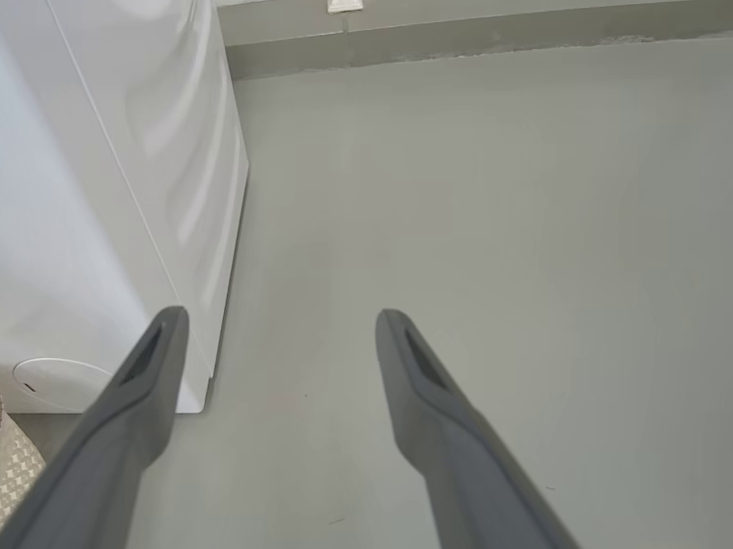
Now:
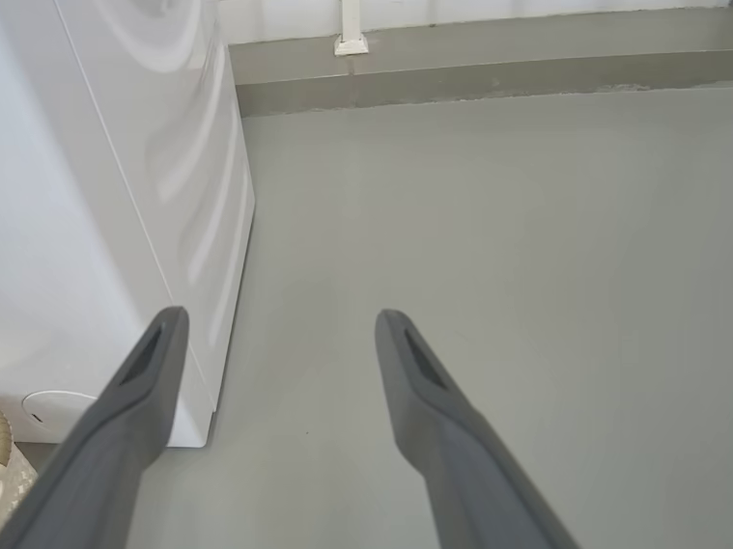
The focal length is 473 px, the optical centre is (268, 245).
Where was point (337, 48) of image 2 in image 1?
[330, 5]
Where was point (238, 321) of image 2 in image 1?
[234, 286]
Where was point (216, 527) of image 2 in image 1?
[217, 490]
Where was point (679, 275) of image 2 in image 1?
[685, 227]
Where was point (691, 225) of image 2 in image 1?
[697, 177]
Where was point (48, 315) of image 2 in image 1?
[32, 277]
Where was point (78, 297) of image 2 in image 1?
[62, 257]
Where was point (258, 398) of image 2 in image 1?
[256, 361]
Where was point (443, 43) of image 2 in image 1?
out of view
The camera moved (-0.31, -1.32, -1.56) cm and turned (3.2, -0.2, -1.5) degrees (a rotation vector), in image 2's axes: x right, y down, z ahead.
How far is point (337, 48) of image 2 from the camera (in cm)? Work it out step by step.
In image 1: (330, 5)
Lens distortion: small
With the camera's turn undone = (330, 5) rotated by (-3.2, 0.2, 1.5) degrees = (336, 39)
Disparity in y = 39 - 48 = -9 px, too small to triangulate
Depth ≈ 92.0 cm
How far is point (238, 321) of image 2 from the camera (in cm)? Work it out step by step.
In image 1: (234, 286)
Lens distortion: small
With the camera's turn undone = (234, 286) rotated by (-3.2, 0.2, 1.5) degrees = (234, 312)
Disparity in y = 312 - 321 = -9 px, too small to triangulate
Depth ≈ 57.2 cm
